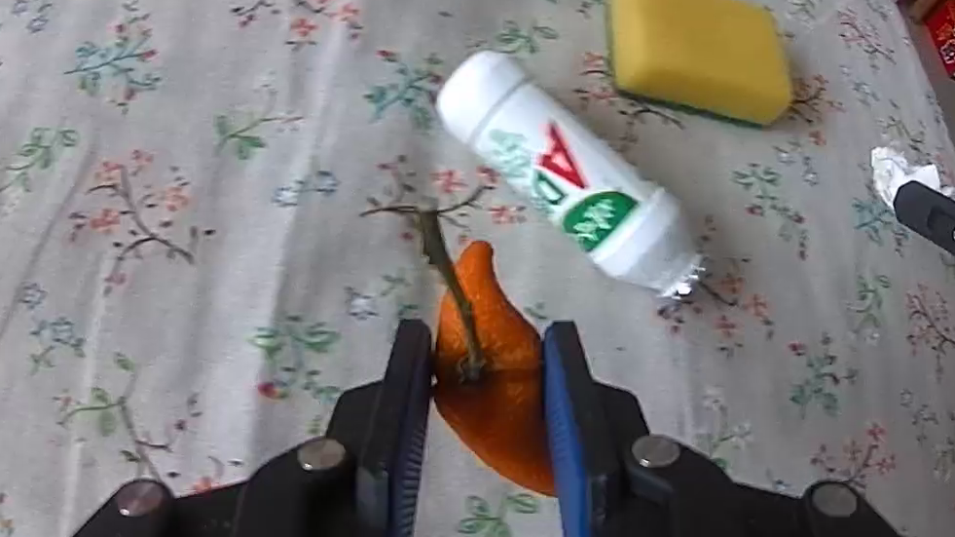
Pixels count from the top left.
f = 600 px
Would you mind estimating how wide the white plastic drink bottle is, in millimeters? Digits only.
32
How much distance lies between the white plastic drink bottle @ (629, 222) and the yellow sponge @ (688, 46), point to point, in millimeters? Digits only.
99
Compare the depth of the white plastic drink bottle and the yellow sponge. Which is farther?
yellow sponge
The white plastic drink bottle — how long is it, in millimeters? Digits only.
116
